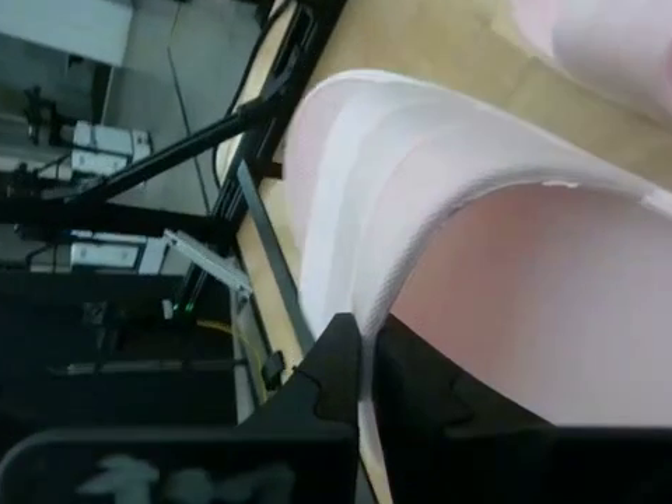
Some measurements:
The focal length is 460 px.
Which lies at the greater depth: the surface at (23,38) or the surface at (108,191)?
surface at (23,38)
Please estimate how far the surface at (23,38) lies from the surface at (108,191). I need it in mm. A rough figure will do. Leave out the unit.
5120
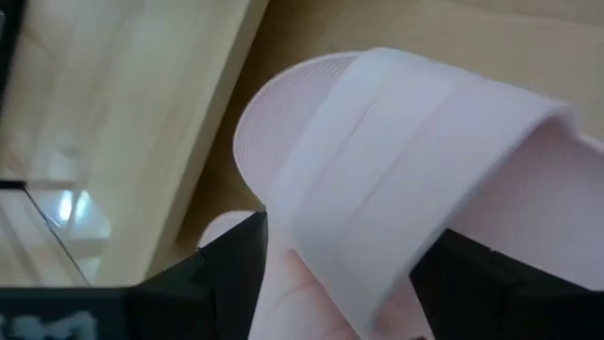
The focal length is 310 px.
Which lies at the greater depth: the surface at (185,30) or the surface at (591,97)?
surface at (185,30)
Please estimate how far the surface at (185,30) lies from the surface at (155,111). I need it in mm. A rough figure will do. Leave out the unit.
59
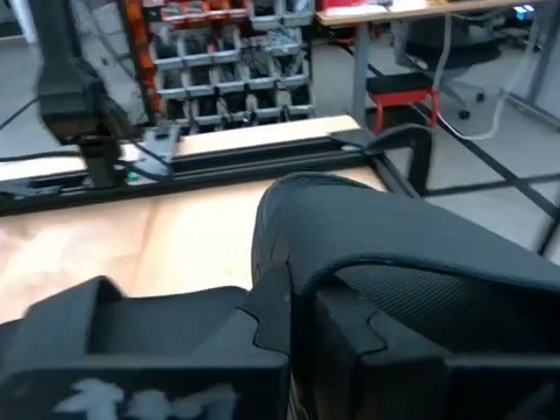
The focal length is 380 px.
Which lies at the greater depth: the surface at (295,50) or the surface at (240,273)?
surface at (295,50)
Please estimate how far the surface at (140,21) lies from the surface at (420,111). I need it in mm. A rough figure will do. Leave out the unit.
1858
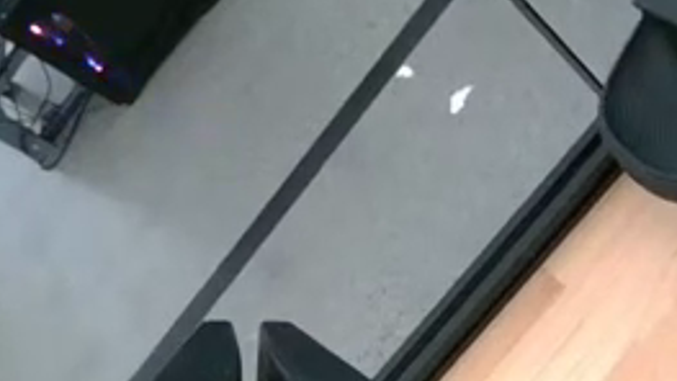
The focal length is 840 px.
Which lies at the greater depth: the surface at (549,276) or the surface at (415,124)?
surface at (415,124)
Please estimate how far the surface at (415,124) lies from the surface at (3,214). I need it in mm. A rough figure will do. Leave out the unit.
1716
